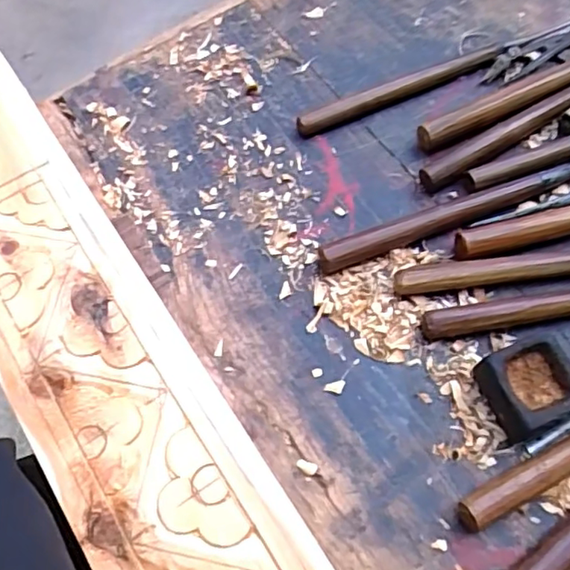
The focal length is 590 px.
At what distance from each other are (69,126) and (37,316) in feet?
0.556

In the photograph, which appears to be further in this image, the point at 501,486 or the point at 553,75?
the point at 553,75

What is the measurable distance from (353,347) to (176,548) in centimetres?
14.8

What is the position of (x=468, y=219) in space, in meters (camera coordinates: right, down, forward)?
(0.120, -0.043, 0.385)

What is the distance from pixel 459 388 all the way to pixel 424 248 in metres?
0.094

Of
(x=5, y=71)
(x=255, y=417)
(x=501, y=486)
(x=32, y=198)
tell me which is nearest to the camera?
(x=501, y=486)

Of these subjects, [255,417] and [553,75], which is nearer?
[255,417]

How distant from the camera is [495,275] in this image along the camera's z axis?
0.362 meters

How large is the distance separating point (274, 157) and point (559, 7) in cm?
26.0

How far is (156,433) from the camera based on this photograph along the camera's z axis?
319mm

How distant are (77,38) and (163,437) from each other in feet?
3.510

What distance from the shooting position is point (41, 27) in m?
1.142

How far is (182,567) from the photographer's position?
292 millimetres

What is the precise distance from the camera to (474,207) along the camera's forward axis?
15.06 inches

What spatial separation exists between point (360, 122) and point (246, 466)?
256mm

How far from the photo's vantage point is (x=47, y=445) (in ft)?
1.063

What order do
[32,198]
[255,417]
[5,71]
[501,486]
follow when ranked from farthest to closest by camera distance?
[5,71] → [32,198] → [255,417] → [501,486]

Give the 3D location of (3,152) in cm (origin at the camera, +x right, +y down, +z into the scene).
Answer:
(-18.9, -8.9, 40.2)

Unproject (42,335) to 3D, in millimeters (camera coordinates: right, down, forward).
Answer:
(-141, 29, 347)

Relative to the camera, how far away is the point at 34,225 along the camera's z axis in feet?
1.236

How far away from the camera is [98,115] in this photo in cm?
44.7

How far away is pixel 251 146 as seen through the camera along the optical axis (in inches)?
16.75

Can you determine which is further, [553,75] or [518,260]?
[553,75]
